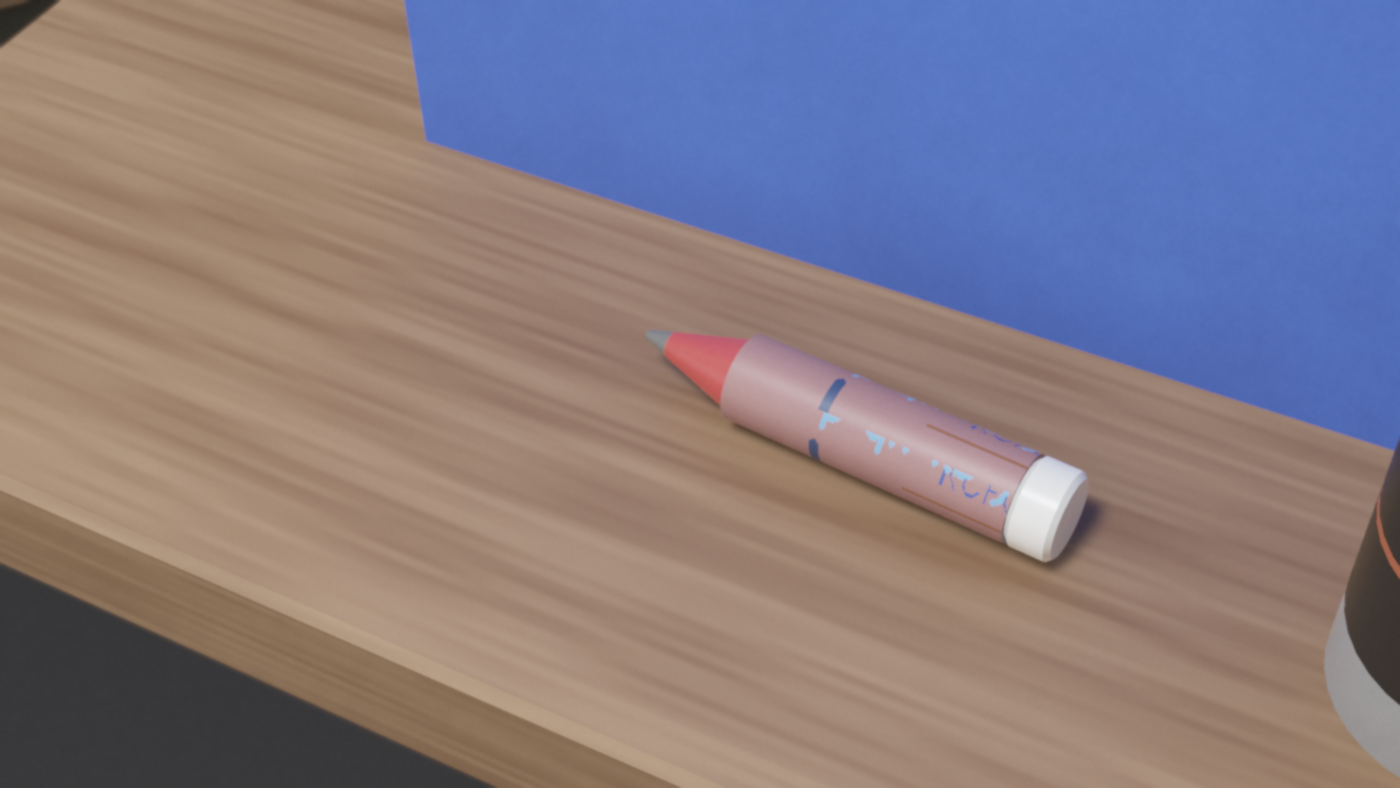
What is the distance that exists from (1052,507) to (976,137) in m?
0.069

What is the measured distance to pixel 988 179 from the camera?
0.346m

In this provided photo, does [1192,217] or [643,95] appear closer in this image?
[1192,217]

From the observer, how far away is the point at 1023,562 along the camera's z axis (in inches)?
12.94

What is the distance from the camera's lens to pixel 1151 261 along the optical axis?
1.120 ft

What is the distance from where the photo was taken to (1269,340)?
0.341 meters

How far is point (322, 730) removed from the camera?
4.331 ft

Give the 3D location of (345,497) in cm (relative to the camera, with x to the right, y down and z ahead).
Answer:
(-6.3, 1.8, 34.2)

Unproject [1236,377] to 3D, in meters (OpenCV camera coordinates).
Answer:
(0.098, -0.003, 0.350)

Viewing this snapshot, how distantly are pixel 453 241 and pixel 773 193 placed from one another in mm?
66

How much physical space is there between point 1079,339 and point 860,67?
6.7cm

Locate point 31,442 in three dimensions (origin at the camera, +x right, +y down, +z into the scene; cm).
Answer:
(-12.2, 0.9, 35.3)

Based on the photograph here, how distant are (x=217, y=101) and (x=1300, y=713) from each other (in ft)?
0.850

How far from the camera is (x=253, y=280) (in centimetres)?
38.2

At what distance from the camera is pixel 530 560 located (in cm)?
33.1

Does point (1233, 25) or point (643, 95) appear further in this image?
point (643, 95)

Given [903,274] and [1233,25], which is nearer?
[1233,25]

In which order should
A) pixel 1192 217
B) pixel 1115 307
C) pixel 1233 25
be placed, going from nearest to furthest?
1. pixel 1233 25
2. pixel 1192 217
3. pixel 1115 307

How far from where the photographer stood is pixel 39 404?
0.359 metres

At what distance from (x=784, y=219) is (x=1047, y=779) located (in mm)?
128

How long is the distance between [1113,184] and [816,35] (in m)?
0.058

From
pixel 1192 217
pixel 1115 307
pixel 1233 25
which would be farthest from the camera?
pixel 1115 307

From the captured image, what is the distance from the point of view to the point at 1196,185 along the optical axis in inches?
12.83
